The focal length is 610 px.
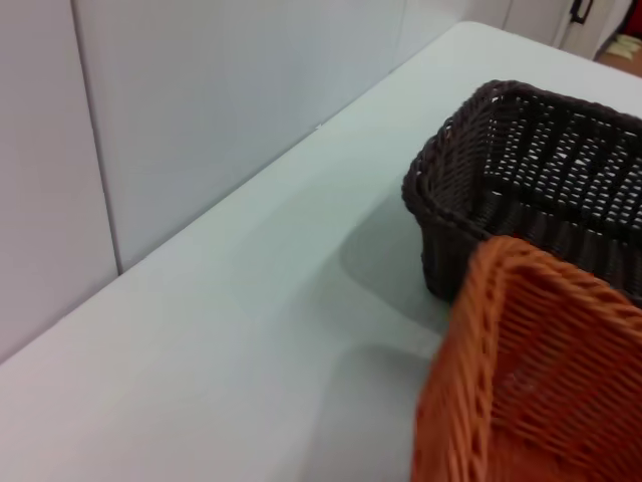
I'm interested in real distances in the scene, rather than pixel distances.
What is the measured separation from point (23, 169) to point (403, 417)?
0.283 m

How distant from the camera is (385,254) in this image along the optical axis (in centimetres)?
53.2

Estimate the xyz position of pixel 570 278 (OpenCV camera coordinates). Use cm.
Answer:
(14.8, 2.0, 35.8)

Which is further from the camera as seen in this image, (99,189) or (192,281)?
(192,281)

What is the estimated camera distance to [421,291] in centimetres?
50.4

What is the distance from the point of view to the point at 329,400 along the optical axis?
1.381ft

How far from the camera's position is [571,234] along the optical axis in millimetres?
580

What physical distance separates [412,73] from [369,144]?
0.175m

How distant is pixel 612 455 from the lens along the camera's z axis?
0.387 metres

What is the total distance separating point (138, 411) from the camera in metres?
0.397

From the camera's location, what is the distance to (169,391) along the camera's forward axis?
0.407 meters

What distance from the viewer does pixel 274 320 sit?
461 mm

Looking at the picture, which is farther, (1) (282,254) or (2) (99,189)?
(1) (282,254)

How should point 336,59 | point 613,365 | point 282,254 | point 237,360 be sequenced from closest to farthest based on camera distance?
point 613,365 < point 237,360 < point 282,254 < point 336,59

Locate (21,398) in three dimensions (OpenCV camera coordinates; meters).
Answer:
(-0.188, 0.099, 0.396)

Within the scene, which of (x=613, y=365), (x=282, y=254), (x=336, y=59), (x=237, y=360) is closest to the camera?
(x=613, y=365)

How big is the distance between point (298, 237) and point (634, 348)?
10.69 inches

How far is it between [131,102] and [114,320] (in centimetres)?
15.3

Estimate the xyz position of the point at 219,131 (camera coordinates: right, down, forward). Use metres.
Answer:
(-0.077, -0.091, 0.493)

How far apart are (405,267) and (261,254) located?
0.124 metres

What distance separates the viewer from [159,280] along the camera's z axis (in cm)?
46.8

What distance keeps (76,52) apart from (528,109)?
0.402m

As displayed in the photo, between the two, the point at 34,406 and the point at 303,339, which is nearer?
the point at 34,406
